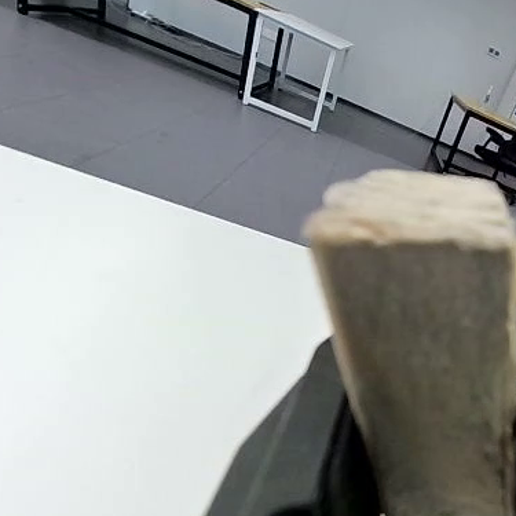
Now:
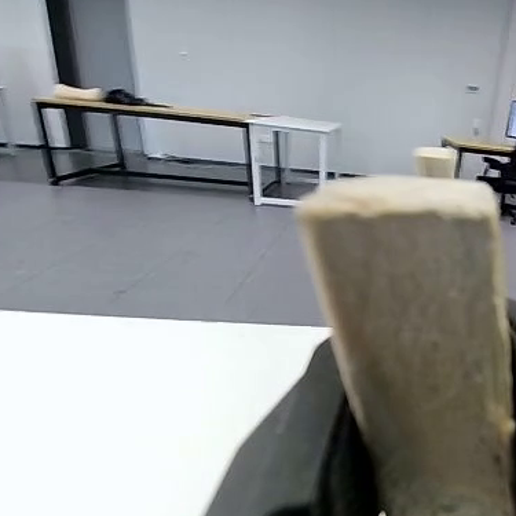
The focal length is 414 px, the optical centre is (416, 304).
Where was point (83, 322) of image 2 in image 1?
[141, 198]
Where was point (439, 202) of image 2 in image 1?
moved
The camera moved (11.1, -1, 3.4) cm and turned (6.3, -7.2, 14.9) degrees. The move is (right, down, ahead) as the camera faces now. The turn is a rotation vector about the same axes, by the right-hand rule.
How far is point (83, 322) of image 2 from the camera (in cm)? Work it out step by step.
Match in image 1: (141, 198)
Lens distortion: small
Corrected for the turn = (141, 198) rotated by (-6.3, 7.2, -14.9) degrees = (202, 312)
Parallax in x = 202 − 83 = 119 px
Pixels from centre = 202 − 416 = -214 px
Depth = (focal length × move right − pixels from centre × move ahead) / parallax = (414 × 11.1 − (-214) × 3.4) / 119 = (4595.4 − (-727.6)) / 119 = 5323 / 119 = 44.7 cm
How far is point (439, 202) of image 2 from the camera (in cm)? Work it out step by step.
Match in image 1: it moved, so can't triangulate
Depth by eye ≈ 5.5 cm
